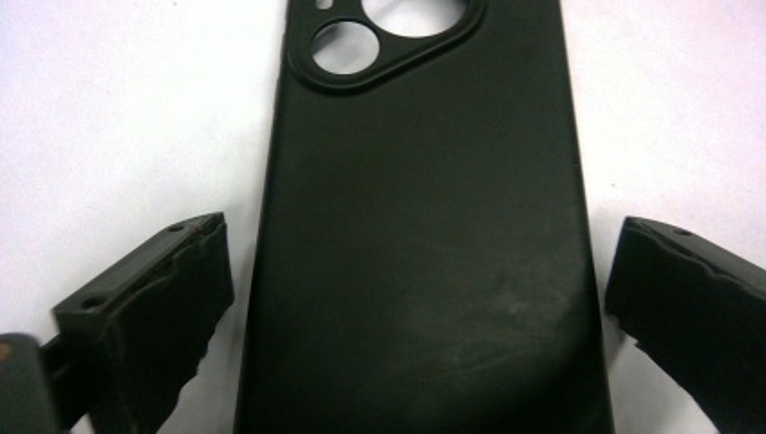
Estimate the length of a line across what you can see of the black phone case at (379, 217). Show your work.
True size ~ 7.3 cm
Edge pixels: (262, 217), (586, 217)
Apparent size = 586 - 262 = 324 px
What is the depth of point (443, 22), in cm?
11.8
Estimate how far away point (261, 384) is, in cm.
7.6
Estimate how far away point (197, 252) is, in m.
0.075
